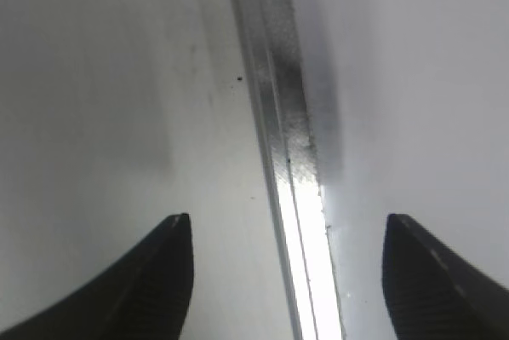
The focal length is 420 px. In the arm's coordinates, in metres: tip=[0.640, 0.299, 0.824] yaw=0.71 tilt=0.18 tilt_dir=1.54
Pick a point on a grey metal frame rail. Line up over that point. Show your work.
Grey metal frame rail: at (277, 140)
Spot straight below the gripper: (262, 182)
Error right in the picture ~ 0.006 m
Error up in the picture ~ 0.018 m
Picture right, in the arm's axes = (cos(yaw), sin(yaw)) = (cos(0.71), sin(0.71)) = (0.758, 0.652)
Picture up, in the arm's axes = (-sin(yaw), cos(yaw)) = (-0.652, 0.758)
Move = error right * picture right + error up * picture up = 0.006 * (0.758, 0.652) + 0.018 * (-0.652, 0.758) = (-0.007, 0.018) m
Target = tip + move = (0.640, 0.299) + (-0.007, 0.018) = (0.633, 0.317) m
Distance to move = sqrt((-0.007)**2 + 0.018**2) = 0.019 m
Lined up before the move (within 0.02 m)? 0.019 < 0.02, so yes
